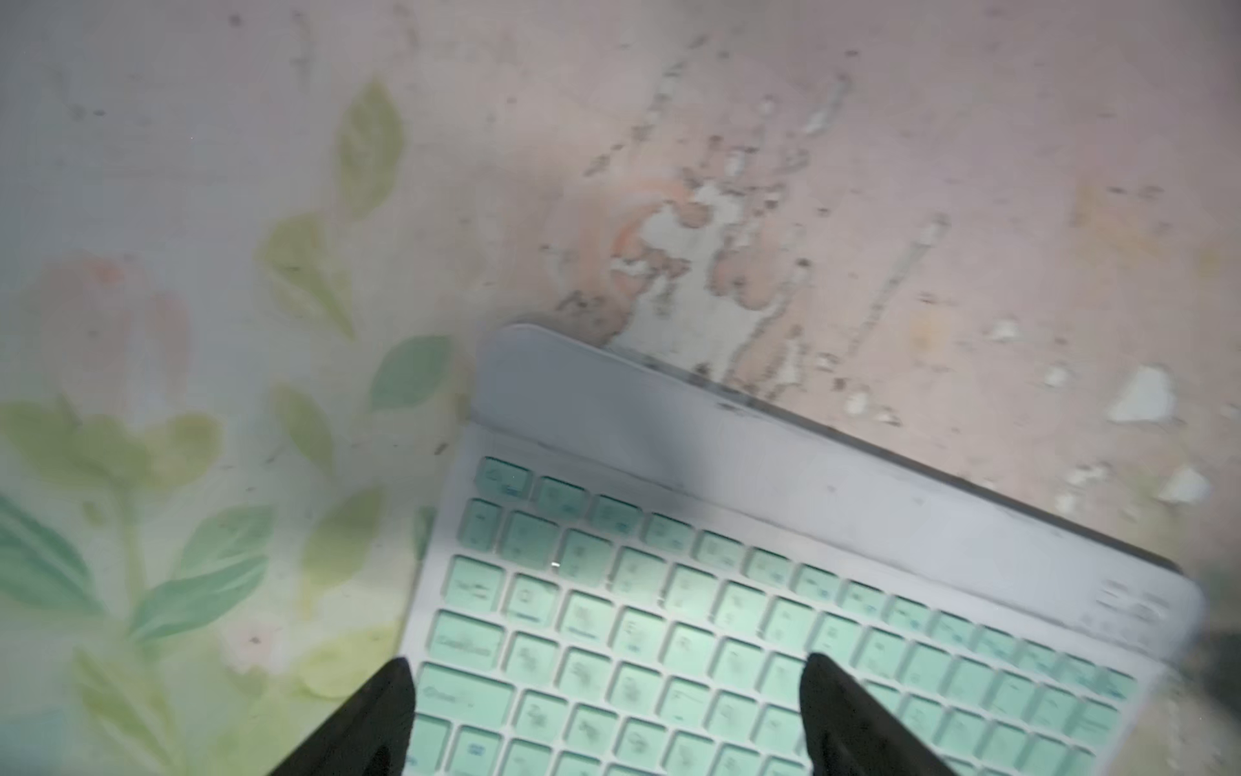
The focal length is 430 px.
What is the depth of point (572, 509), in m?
0.130
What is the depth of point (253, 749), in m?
0.138
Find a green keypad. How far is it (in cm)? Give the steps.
Position in the image: (588, 551)
Edges: (576, 582), (592, 535)
Apparent size = √((592 - 576)² + (582 - 535)²) = 50 px
Actual size ≈ 1.5 cm
Depth = focal length · actual size / apparent size = 430 · 1.5 / 50 = 12.9 cm
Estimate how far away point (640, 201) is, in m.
0.117
